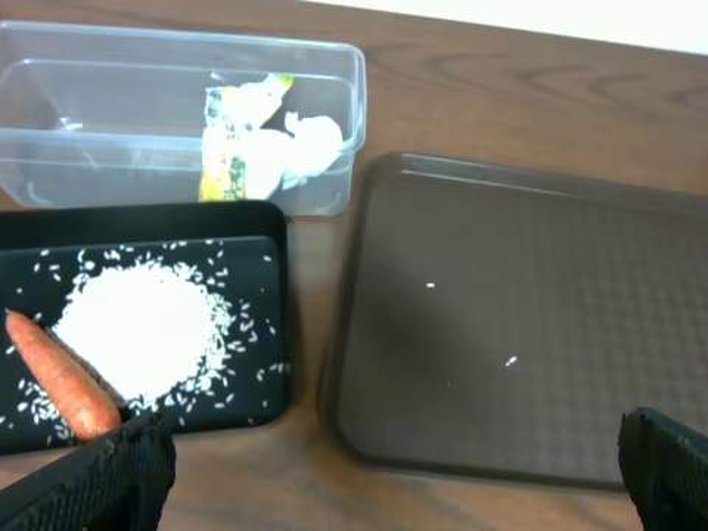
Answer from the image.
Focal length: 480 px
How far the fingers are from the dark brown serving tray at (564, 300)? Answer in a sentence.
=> From the fingertips, the distance to the dark brown serving tray at (564, 300) comes to 0.364 m.
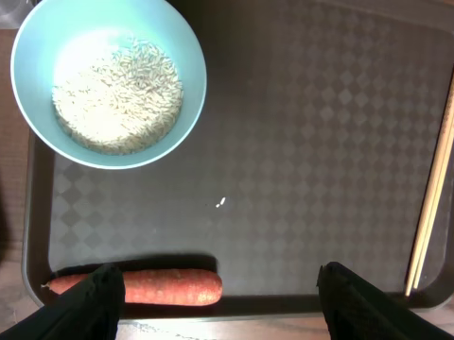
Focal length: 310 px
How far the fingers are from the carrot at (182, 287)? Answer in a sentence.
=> From the fingertips, the distance to the carrot at (182, 287) comes to 0.153 m.
